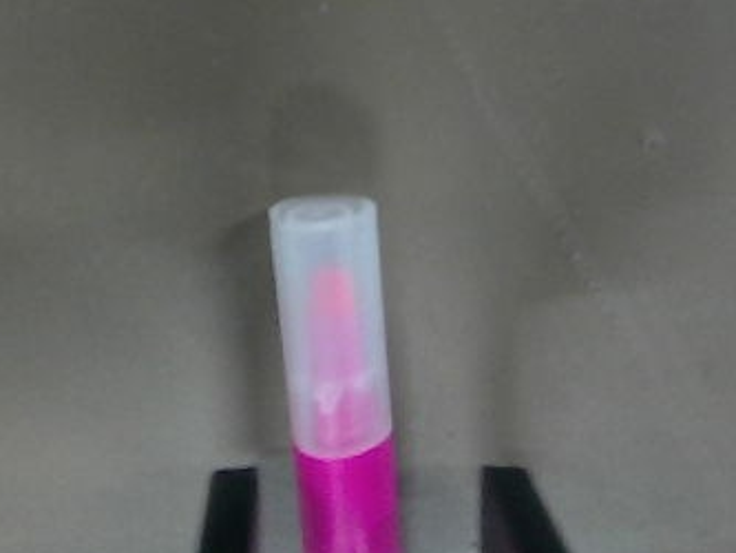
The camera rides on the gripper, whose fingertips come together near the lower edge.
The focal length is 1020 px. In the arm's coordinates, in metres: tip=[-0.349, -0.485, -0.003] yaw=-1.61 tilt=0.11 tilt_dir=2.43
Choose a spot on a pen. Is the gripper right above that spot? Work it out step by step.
Pen: at (323, 235)
Where the gripper would land: (368, 529)
Error right in the picture ≈ -0.007 m
Error up in the picture ≈ 0.049 m
Picture right, in the arm's axes = (cos(yaw), sin(yaw)) = (cos(-1.61), sin(-1.61)) = (-0.039, -0.999)
Picture up, in the arm's axes = (-sin(yaw), cos(yaw)) = (0.999, -0.039)
Move = error right × picture right + error up × picture up = -0.007 × (-0.039, -0.999) + 0.049 × (0.999, -0.039) = (0.049, 0.005) m
Goal = tip + move = (-0.349, -0.485) + (0.049, 0.005) = (-0.300, -0.480) m
Distance to move = √(0.049² + 0.005²) = 0.049 m
Lined up (within 0.02 m)? 0.049 ≥ 0.02, so no
